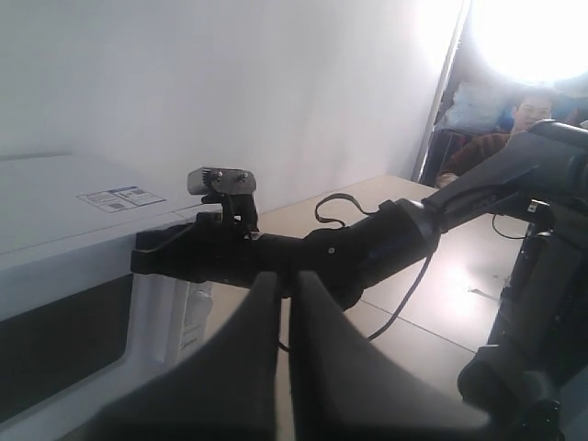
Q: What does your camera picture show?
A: It shows a black robot arm with its end up against a white box-like object that has a dark front panel.
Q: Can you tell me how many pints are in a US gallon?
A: There are 8 US pints in a US gallon.
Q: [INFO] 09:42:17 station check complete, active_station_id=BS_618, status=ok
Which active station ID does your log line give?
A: The active station ID is BS_618.
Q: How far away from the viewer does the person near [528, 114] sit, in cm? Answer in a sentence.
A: The distance from the camera to the person near [528, 114] is 273 centimeters.
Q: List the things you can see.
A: Robot arm, white box-like object, printed label, cables, wall, person, bright light.
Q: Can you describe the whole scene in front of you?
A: A black robot arm reaches across from the right toward a large white box-like object with a dark front panel on the left. Behind them are a pale wall and a light-coloured surface, and a person is partly visible at the upper right under a bright light. My own gripper shows as a dark, blurry shape at the bottom.
